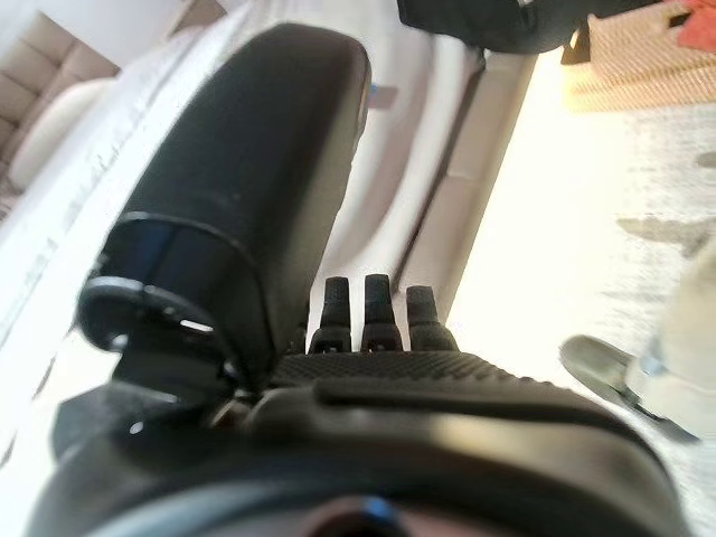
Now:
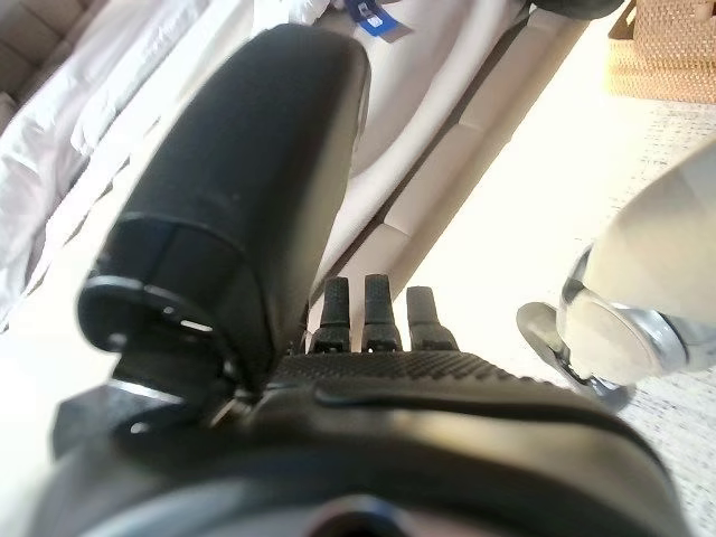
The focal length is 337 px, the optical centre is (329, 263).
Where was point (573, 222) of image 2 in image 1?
[581, 244]
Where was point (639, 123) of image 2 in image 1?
[612, 136]
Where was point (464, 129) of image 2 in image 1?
[456, 178]
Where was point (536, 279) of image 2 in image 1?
[564, 311]
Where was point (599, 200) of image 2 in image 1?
[599, 218]
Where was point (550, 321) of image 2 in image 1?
[604, 359]
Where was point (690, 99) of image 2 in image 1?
[654, 104]
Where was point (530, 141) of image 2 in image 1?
[509, 172]
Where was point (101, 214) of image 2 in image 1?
[78, 349]
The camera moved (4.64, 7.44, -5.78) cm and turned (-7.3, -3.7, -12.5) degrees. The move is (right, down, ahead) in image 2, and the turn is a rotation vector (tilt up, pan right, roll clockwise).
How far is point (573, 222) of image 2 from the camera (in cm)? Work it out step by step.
Same point in image 1: (581, 244)
Lens distortion: small
Without the rotation = (581, 244) rotated by (7.3, 3.7, 12.5) degrees = (621, 260)
Parallax in x = 621 - 573 = 48 px
Pixels from centre = 621 - 329 = 292 px
Depth = (focal length · move right - pixels from centre · move ahead) / parallax = (337 · 4.64 - 292 · (-5.78)) / 48 = (1563.68 - (-1687.76)) / 48 = 3251.44 / 48 = 67.7 cm
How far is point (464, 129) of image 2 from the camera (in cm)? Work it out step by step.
Same point in image 1: (456, 178)
Lens distortion: small
Without the rotation = (456, 178) rotated by (7.3, 3.7, 12.5) degrees = (508, 162)
Parallax in x = 508 - 464 = 44 px
Pixels from centre = 508 - 329 = 179 px
Depth = (focal length · move right - pixels from centre · move ahead) / parallax = (337 · 4.64 - 179 · (-5.78)) / 44 = (1563.68 - (-1034.62)) / 44 = 2598.3 / 44 = 59.1 cm
